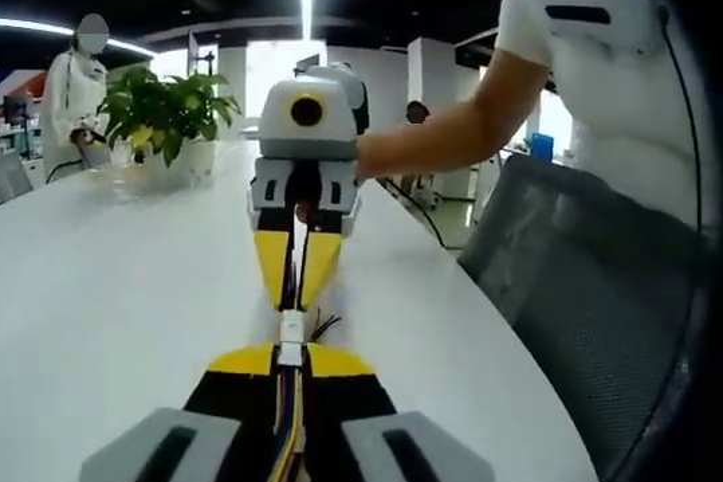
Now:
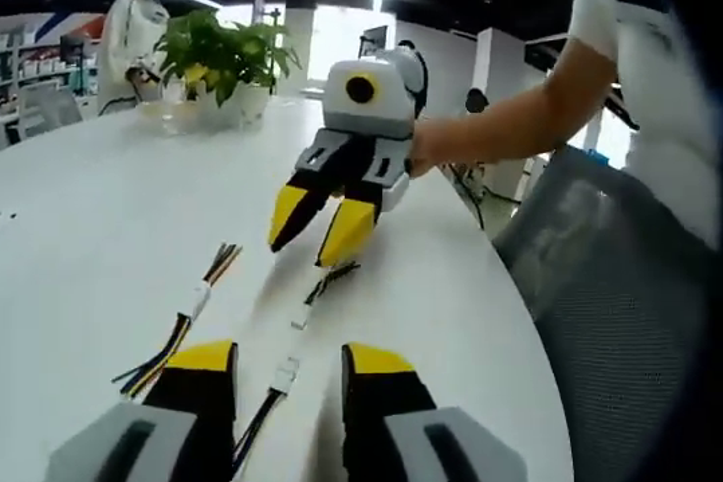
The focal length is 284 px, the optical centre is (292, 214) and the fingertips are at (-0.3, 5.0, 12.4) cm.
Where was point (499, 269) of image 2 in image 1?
[467, 283]
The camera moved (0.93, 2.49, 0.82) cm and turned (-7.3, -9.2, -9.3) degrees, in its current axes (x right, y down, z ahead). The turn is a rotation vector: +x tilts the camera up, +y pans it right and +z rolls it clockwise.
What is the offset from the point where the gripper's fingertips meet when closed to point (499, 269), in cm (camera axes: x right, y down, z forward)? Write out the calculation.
In image 1: (467, 283)
Lens distortion: too large to triangulate
Depth ≈ 25.0 cm
Right of the camera ≈ 23.2 cm
Down from the camera ≈ 6.1 cm
From the fingertips = (right, down, depth) - fingertips = (23.2, 6.1, 25.0) - (-0.3, 5.0, 12.4) = (23.5, 1.1, 12.6) cm
If I closed now, would that point be between the fingertips? no
